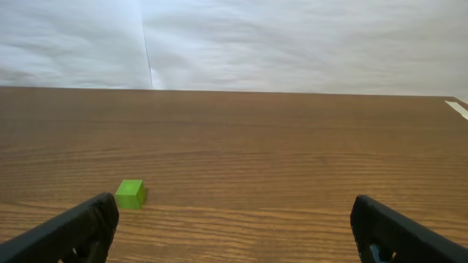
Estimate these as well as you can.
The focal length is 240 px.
How far forward must the end effector still travel before its fingertips draw level with the green cube? Say it as you would aloud.
=> fifteen centimetres
sideways offset the green cube vs gripper
Say it as you would aloud.
=> left thirteen centimetres
